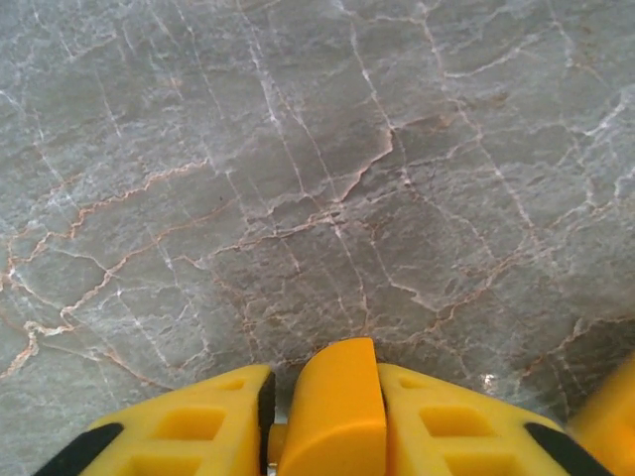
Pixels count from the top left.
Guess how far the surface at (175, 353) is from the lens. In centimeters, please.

9.9

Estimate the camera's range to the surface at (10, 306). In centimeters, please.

10.3

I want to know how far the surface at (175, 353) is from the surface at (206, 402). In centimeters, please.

3.3

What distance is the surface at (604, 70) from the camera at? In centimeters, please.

7.5

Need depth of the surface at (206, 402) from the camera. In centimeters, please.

7.0

